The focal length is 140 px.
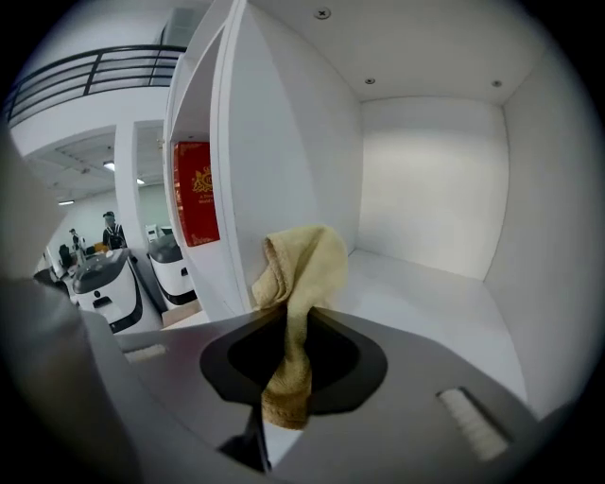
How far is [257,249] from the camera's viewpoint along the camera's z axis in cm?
10.8

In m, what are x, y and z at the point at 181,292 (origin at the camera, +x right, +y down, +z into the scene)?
(-0.956, 0.420, 0.890)

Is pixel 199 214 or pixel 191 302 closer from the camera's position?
pixel 199 214

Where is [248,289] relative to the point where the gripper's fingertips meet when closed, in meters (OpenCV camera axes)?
(-0.038, -0.011, 0.005)

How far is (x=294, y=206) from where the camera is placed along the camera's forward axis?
118mm

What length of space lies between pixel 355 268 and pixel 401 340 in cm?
18.1

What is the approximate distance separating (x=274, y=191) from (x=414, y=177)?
0.231 meters

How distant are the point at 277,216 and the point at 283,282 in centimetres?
4.9

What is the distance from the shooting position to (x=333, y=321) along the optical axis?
0.251 feet

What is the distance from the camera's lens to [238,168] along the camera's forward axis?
74mm

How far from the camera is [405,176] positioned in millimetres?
196

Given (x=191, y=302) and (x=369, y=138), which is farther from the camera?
(x=191, y=302)

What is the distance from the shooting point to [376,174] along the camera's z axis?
0.226m

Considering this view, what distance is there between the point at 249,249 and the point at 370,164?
0.831ft

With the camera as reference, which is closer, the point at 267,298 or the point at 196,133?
the point at 267,298

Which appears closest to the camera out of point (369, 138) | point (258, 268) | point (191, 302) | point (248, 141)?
point (248, 141)

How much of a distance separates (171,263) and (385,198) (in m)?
1.300

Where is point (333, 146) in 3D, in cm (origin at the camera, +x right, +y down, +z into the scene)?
(3.6, -10.8, 14.7)

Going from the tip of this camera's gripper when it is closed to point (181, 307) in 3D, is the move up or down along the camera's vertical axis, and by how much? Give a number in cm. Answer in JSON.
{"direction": "down", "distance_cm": 46.4}

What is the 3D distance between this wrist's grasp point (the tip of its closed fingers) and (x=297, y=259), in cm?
3.9

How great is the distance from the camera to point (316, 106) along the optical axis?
110 millimetres

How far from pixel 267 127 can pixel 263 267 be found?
4.18 inches

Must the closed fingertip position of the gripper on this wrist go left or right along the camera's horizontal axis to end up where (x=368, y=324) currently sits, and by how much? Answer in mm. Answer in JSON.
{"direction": "right", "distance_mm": 44}

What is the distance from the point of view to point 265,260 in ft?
0.387

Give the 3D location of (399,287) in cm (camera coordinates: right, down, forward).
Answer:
(13.6, 6.8, 17.2)

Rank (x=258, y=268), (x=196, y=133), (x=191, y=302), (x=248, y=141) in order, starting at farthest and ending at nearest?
(x=191, y=302)
(x=196, y=133)
(x=258, y=268)
(x=248, y=141)

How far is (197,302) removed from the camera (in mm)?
906
